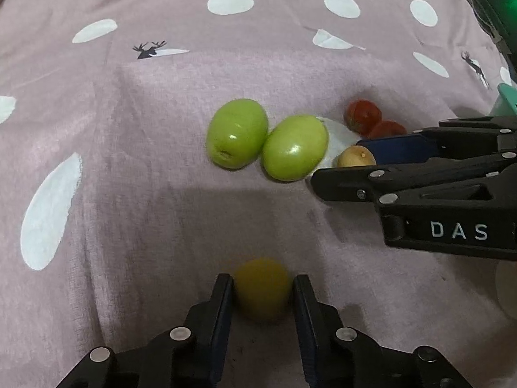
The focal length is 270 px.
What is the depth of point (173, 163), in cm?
15.4
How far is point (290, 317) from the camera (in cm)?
12.3
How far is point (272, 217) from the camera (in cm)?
15.1
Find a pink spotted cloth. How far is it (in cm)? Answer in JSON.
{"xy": [75, 214], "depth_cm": 10.3}
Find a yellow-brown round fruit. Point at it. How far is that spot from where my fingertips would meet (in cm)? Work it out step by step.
Where the fingertips would meet: pixel (263, 283), depth ~ 13.1 cm
Yellow-brown round fruit: pixel (262, 282), depth ~ 11.1 cm
Forward = object depth - fingertip depth = 11.1 - 13.1 = -2.0 cm
Right of the fingertips ~ 0.0 cm
Down from the fingertips ~ -0.6 cm
Distance = sqrt(forward**2 + right**2 + down**2) = sqrt((-2.0)**2 + 0.0**2 + (-0.6)**2) = 2.1 cm
